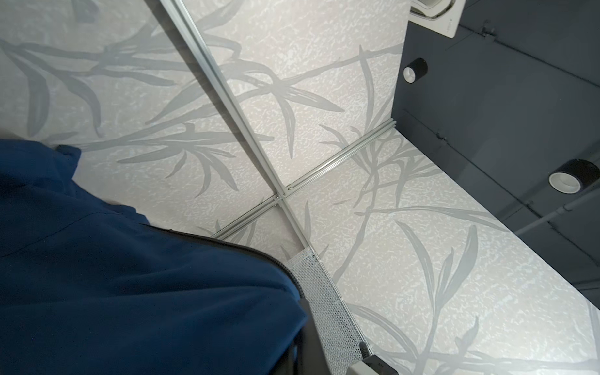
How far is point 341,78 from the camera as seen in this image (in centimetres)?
67.5

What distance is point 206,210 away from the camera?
2.554 feet

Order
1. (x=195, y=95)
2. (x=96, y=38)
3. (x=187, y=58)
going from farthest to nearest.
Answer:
(x=195, y=95) → (x=187, y=58) → (x=96, y=38)

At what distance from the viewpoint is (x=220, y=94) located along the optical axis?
47.4 centimetres

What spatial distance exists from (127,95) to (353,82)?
605 mm

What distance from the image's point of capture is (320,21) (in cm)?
51.9

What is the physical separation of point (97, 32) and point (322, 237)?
2.486ft

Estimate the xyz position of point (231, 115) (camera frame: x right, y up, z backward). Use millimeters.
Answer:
(-165, 162, -526)

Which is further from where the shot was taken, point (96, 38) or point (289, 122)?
point (289, 122)

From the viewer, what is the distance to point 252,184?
0.807 metres

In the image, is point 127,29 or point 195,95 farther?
point 195,95

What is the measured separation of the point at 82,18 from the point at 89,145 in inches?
9.00

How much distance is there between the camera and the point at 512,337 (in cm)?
60.6

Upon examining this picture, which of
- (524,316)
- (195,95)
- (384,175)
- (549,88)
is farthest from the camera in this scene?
(549,88)

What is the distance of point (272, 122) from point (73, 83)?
1.387 ft

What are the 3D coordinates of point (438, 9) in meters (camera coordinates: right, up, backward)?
(1.083, 1.304, -1.735)

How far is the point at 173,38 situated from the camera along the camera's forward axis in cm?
40.2

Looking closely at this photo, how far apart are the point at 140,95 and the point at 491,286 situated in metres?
1.022

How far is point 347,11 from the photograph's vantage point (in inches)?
21.06

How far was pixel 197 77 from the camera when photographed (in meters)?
0.470

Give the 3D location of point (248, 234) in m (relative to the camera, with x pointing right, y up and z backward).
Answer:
(-0.213, -0.178, -0.898)

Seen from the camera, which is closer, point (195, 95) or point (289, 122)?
point (195, 95)

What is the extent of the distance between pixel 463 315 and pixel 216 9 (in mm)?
943
